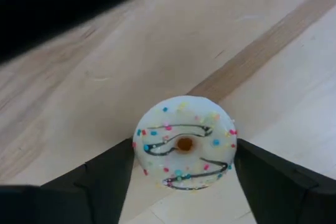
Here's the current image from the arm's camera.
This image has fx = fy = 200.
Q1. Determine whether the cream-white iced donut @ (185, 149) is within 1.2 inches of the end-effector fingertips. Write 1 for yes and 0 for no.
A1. 1

